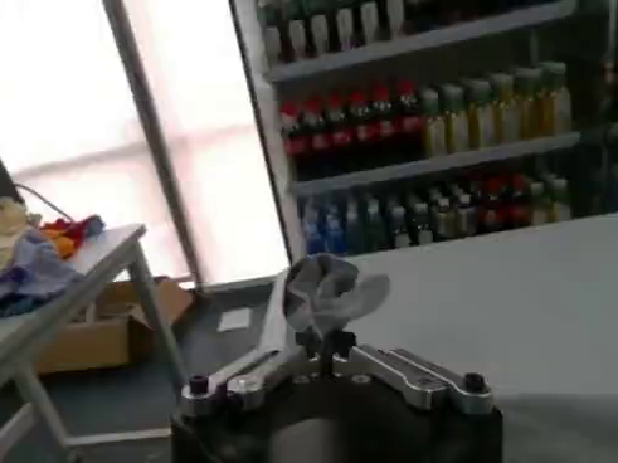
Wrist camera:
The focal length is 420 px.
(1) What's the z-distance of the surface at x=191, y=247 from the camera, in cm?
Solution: 215.2 centimeters
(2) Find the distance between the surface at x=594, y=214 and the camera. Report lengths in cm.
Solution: 126.7 centimeters
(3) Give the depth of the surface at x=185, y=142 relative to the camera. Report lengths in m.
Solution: 2.003 meters
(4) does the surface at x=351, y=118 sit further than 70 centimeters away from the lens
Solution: yes
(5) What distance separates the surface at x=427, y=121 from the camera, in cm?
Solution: 128.2 centimeters
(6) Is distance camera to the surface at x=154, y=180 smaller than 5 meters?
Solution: yes
